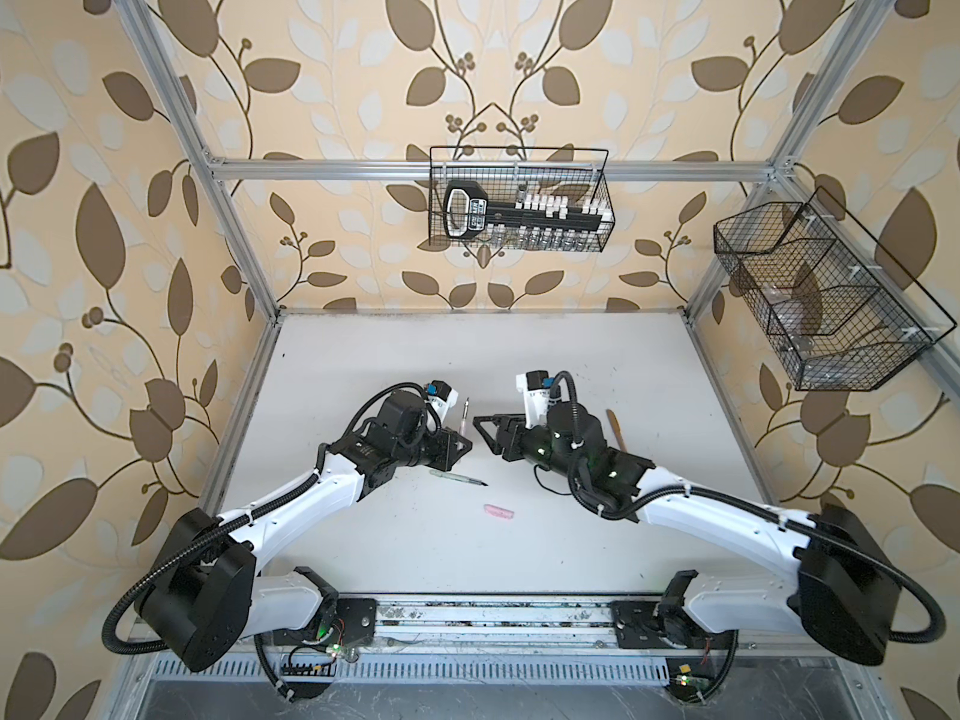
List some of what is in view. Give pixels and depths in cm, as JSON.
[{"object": "pink pen cap", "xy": [494, 509], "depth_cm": 87.6}]
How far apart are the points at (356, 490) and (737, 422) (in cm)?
93.7
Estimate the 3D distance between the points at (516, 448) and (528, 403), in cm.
7.3
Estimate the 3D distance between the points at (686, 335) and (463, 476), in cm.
71.8
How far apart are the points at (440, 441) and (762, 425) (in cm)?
75.0
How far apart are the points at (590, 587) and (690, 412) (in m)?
0.475
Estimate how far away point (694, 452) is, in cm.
95.5
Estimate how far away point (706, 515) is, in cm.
50.9
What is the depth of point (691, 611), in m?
0.622
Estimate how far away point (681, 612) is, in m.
0.635
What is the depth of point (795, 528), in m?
0.443
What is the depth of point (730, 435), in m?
0.985
